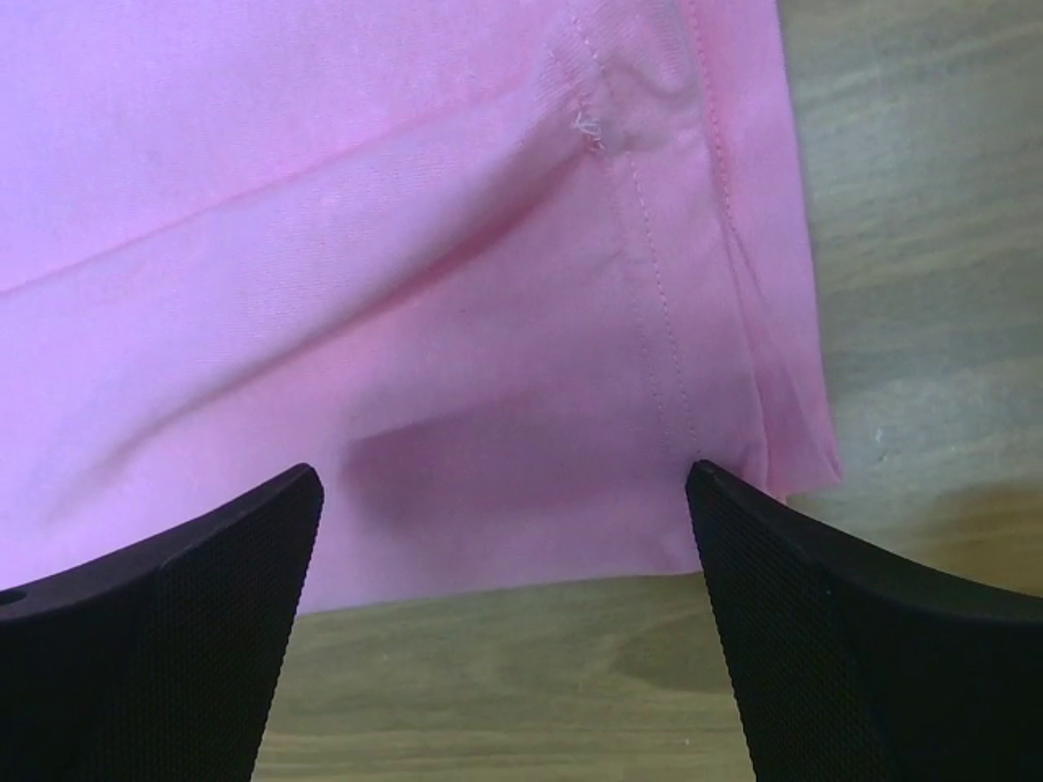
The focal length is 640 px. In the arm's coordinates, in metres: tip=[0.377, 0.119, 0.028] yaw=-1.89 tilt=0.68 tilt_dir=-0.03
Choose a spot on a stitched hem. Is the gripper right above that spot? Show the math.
Stitched hem: at (652, 294)
Going straight down, the gripper lands at: (511, 463)
Error right in the picture ≈ 0.034 m
Error up in the picture ≈ 0.042 m
Picture right, in the arm's axes = (cos(yaw), sin(yaw)) = (cos(-1.89), sin(-1.89)) = (-0.314, -0.949)
Picture up, in the arm's axes = (-sin(yaw), cos(yaw)) = (0.949, -0.314)
Move = error right × picture right + error up × picture up = 0.034 × (-0.314, -0.949) + 0.042 × (0.949, -0.314) = (0.029, -0.045) m
Goal = tip + move = (0.377, 0.119) + (0.029, -0.045) = (0.406, 0.074) m
Length of the move = √(0.029² + (-0.045)²) = 0.054 m
Lined up (within 0.02 m)? 0.054 ≥ 0.02, so no
